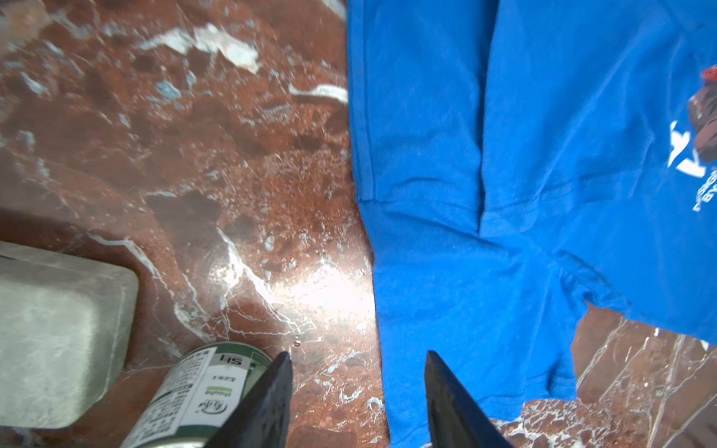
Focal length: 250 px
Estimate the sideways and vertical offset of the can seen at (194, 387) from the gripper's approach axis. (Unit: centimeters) left: 8.0 cm, down: 3.7 cm
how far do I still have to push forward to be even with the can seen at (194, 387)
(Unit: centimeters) approximately 1.7 cm
